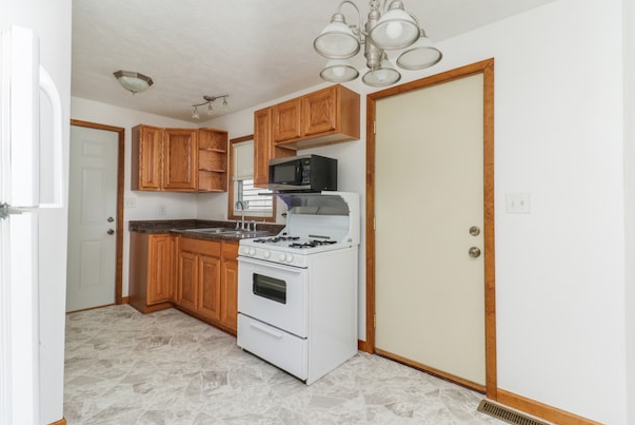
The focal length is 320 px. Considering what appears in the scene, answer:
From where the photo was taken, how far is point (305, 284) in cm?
218

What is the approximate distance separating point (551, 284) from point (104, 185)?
14.6ft

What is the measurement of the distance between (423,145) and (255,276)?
1.66 meters

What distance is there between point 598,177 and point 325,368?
206 cm

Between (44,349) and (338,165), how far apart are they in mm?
2335

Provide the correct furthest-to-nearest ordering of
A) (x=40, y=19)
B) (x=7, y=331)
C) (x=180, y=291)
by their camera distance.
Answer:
(x=180, y=291), (x=40, y=19), (x=7, y=331)

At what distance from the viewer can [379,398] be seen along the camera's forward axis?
2.03 m

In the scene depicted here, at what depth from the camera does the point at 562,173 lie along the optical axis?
5.88ft

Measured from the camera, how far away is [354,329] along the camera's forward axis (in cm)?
263

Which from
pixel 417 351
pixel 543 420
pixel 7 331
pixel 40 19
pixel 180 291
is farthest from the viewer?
pixel 180 291

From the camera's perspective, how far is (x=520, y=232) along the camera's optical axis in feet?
6.34

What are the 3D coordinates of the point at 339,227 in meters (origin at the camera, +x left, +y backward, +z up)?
(-0.19, -2.72, -0.13)

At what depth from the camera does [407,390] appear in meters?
2.11

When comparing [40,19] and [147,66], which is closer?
[40,19]

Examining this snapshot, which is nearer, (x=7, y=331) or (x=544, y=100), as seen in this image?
(x=7, y=331)

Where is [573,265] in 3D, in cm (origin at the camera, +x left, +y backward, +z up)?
(-143, -176, -29)

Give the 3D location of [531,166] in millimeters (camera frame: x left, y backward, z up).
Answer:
(-1281, -1893, 278)

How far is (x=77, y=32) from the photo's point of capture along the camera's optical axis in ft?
7.11

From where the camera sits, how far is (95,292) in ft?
12.2

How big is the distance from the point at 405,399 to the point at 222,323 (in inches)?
70.4

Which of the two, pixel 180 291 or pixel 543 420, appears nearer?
pixel 543 420

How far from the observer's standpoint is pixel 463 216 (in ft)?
7.12

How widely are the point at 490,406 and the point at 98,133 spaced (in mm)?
4591
